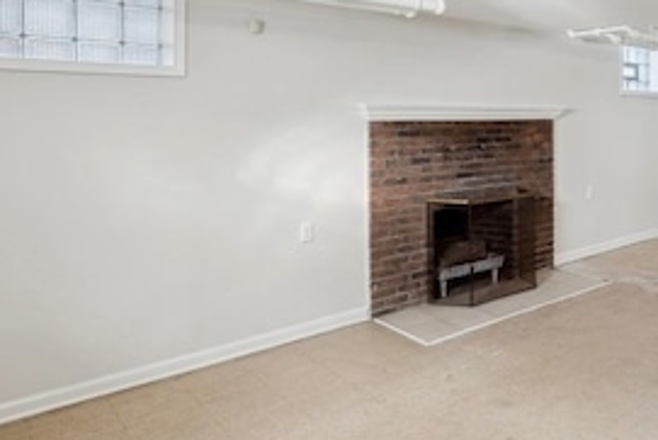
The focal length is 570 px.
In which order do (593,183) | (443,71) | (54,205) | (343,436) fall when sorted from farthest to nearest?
(593,183), (443,71), (54,205), (343,436)

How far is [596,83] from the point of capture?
5302 millimetres

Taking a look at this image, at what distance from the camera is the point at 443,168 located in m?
4.51

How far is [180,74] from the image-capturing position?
3.51m

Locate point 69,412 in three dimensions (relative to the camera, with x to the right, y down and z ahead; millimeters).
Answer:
(-1153, 882, 3490)

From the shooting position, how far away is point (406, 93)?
166 inches

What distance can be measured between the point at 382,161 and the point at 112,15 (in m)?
1.83

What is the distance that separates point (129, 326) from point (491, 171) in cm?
279

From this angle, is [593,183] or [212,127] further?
[593,183]

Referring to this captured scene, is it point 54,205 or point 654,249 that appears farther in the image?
point 654,249

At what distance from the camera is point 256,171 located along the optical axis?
380 cm

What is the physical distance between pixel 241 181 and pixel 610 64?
400cm

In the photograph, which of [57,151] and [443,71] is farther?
[443,71]

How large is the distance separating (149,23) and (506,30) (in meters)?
2.75

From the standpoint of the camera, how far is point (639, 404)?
8.89ft

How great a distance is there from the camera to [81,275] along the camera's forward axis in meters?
3.50

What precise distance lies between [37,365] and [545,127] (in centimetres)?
393

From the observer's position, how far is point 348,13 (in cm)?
390

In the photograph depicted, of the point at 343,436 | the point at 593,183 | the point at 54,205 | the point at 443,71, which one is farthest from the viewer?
the point at 593,183

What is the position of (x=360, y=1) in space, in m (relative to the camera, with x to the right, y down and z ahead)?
(0.18, -1.21, 3.10)

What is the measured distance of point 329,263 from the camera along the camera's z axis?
4145 mm

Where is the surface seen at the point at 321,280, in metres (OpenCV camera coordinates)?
(0.02, 0.37, 4.14)

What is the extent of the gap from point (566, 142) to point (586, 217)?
2.73 ft
